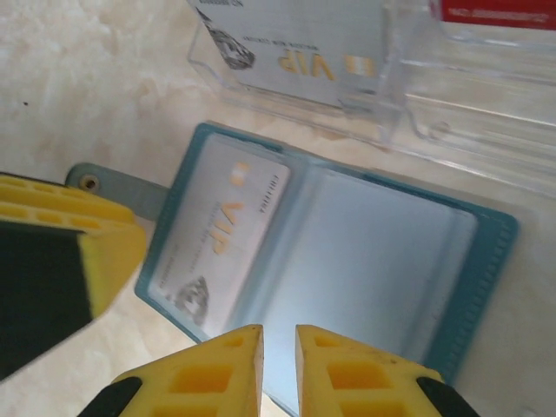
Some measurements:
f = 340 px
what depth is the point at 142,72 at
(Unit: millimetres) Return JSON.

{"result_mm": 231}

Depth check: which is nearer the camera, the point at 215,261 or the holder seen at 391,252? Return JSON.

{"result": "holder seen at 391,252"}

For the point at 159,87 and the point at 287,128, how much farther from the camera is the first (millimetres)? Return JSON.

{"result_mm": 51}

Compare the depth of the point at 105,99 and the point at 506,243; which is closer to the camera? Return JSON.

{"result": "point at 506,243"}

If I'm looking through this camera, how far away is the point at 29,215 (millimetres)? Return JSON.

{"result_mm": 119}

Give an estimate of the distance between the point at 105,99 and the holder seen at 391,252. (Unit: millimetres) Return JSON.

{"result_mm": 227}

